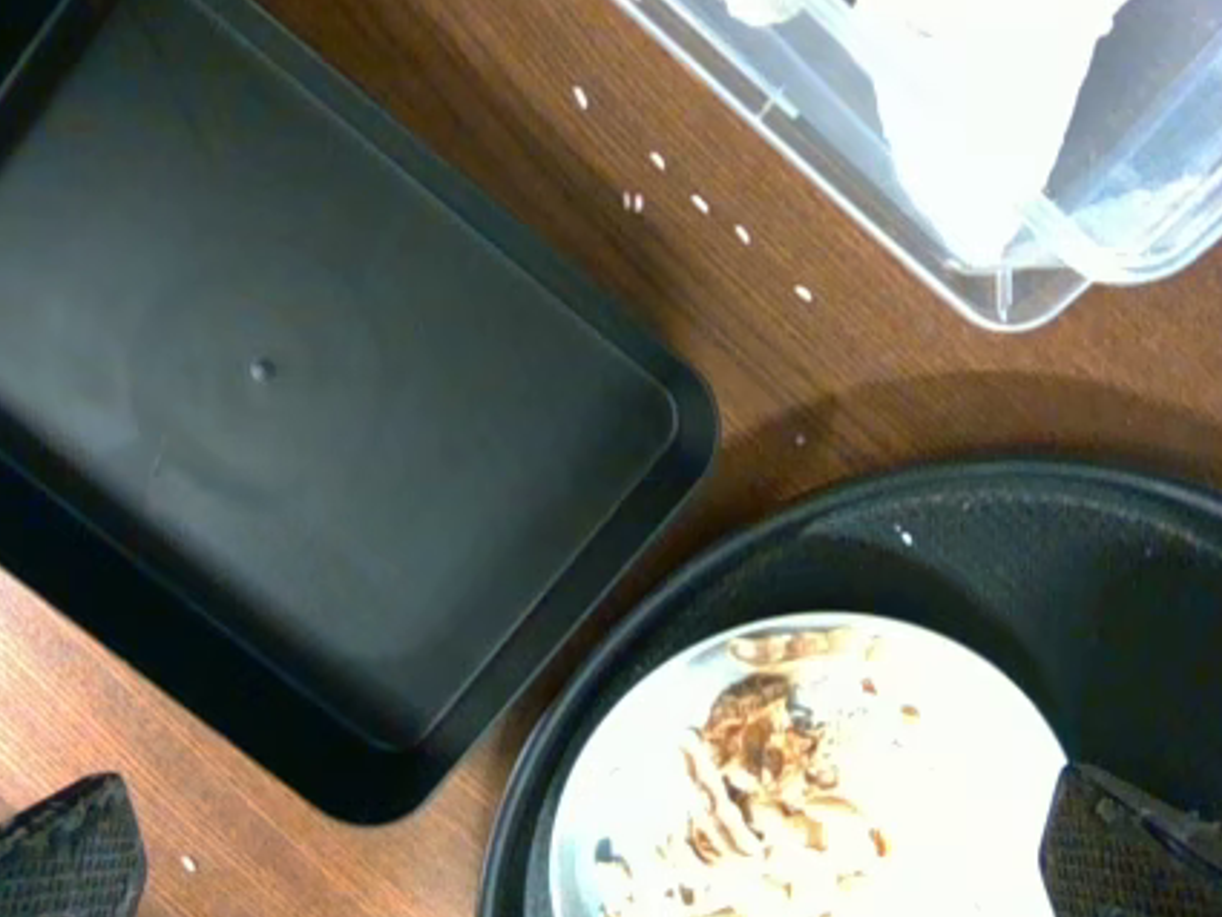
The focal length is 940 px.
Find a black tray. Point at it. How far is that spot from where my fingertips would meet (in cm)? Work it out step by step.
Where the fingertips would meet: pixel (590, 821), depth ~ 9.5 cm
Black tray: pixel (133, 297), depth ~ 32.3 cm
Ahead = object depth - fingertip depth = 32.3 - 9.5 = 22.8 cm
Right of the fingertips ~ -16.1 cm
Down from the fingertips ~ -10.1 cm
Total distance = sqrt(ahead**2 + right**2 + down**2) = sqrt(22.8**2 + (-16.1)**2 + (-10.1)**2) = 29.7 cm
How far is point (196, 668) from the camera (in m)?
0.323
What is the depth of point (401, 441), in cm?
32.9
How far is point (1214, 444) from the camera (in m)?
0.327
